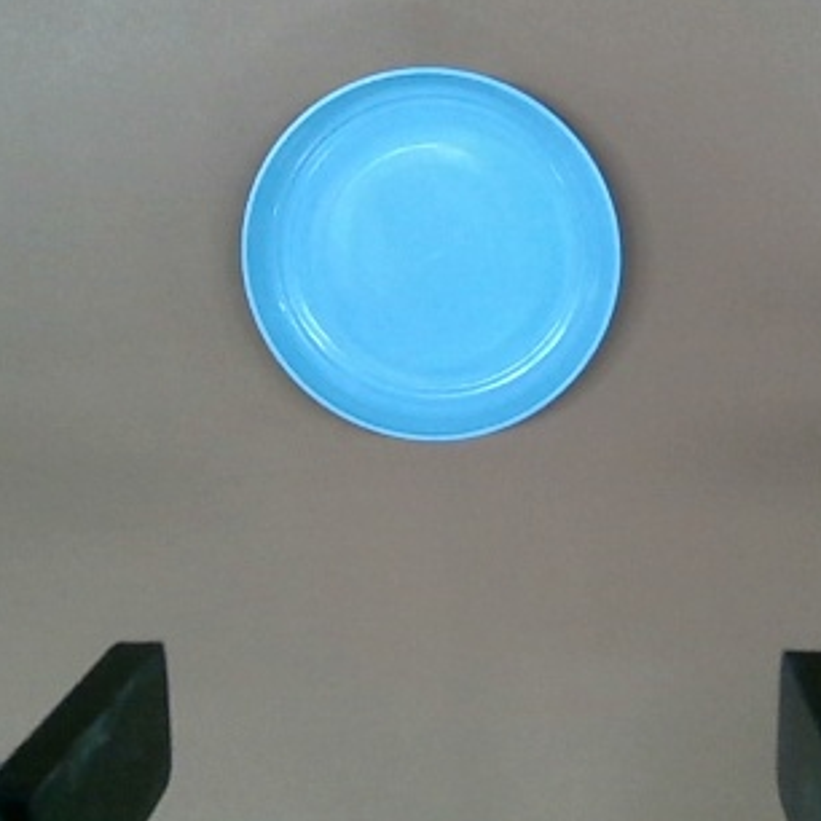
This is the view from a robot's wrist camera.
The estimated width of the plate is 0.20 metres.
